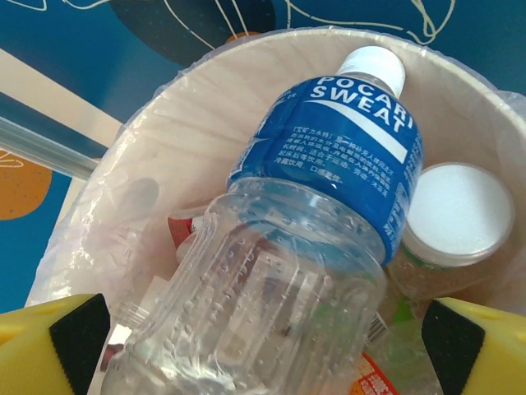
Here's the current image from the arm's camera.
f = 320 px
Aligning the TCP with the bin at (164, 132) requires a shift to the left.
Projected onto the approach axis, the distance from the fingertips to the bin at (164, 132) comes to 0.15 m.
